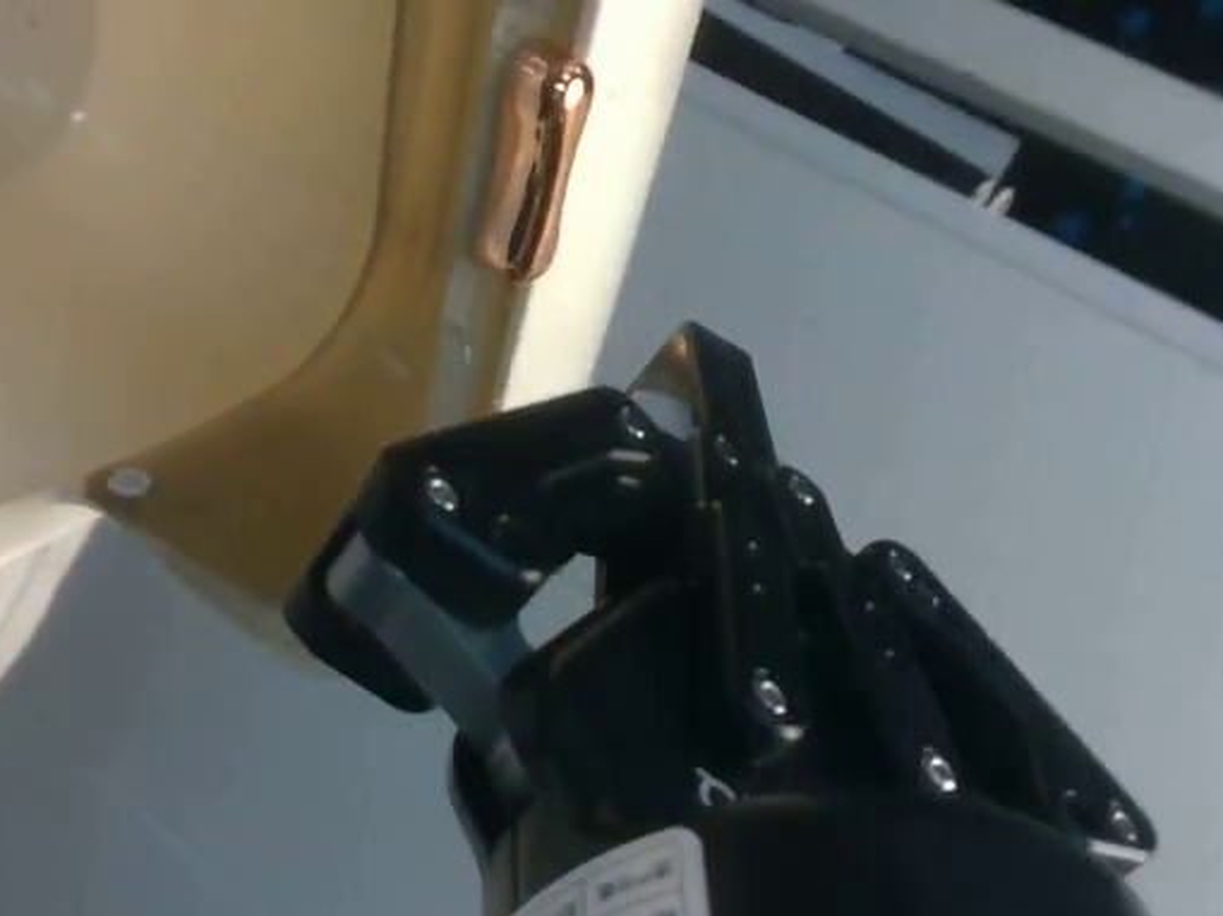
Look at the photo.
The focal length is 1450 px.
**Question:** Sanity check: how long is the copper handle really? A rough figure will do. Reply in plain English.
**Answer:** I'd say 4 cm.

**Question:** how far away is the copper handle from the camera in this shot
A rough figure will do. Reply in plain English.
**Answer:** Estimated at 26 cm.

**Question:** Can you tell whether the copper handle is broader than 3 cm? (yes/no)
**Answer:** no

